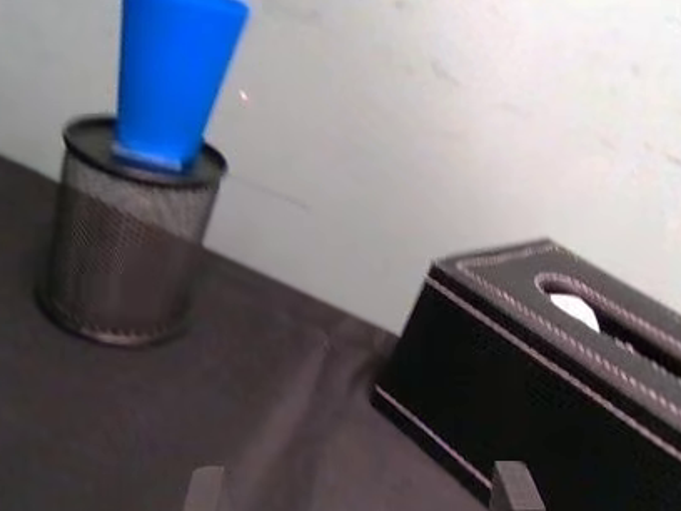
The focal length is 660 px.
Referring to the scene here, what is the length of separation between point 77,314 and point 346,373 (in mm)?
155

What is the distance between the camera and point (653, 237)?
24.52 inches

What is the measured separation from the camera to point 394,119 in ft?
2.17

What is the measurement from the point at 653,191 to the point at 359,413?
0.40 meters

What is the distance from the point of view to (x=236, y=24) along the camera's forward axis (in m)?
0.31

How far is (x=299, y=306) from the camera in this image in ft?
1.43

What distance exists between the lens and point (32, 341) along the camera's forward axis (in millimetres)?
324

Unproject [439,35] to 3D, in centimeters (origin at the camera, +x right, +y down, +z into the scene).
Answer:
(9.2, -20.5, 62.3)

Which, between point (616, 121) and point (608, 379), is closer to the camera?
point (608, 379)

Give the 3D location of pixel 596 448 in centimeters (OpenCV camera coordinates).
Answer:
(11.1, 8.4, 28.7)

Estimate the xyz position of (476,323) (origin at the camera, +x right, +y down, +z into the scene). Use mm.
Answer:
(65, 33, 319)

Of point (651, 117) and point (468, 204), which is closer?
point (651, 117)

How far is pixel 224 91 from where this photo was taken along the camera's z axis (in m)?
0.71

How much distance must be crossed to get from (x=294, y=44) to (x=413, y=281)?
0.903 ft

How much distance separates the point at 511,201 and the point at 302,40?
262 mm

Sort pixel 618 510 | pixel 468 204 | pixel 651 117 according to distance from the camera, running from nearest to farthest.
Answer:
pixel 618 510, pixel 651 117, pixel 468 204

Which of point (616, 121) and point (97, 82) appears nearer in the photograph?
point (616, 121)

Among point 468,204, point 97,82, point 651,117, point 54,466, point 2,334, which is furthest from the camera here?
point 97,82

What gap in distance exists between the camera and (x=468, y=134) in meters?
0.65

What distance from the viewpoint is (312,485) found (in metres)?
0.30

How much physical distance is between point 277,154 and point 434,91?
0.593 ft

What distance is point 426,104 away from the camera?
64.8cm

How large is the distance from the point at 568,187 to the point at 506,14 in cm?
16.9
